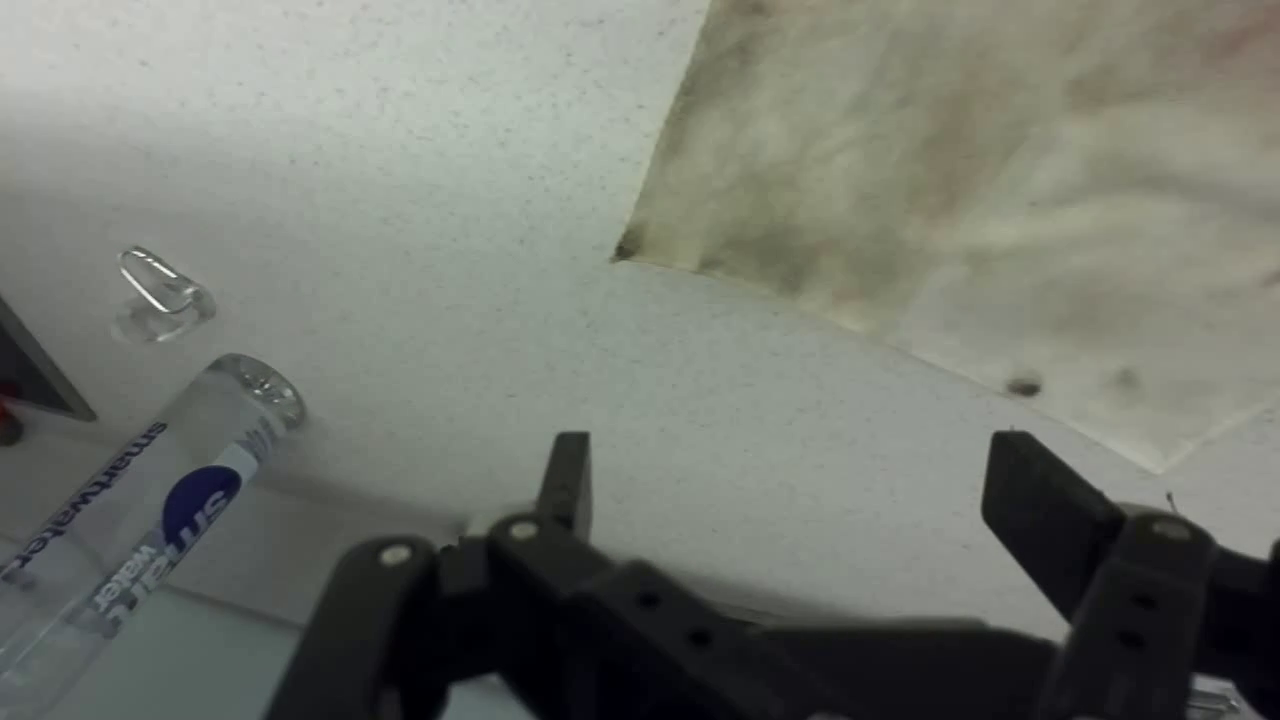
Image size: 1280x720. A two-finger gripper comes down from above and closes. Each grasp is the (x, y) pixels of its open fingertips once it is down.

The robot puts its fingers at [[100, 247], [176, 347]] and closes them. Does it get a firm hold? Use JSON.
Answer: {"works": true}

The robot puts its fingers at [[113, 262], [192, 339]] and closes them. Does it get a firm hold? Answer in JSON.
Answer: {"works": false, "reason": "blocked"}

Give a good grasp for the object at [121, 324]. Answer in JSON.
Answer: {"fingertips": [[144, 263], [171, 343]]}

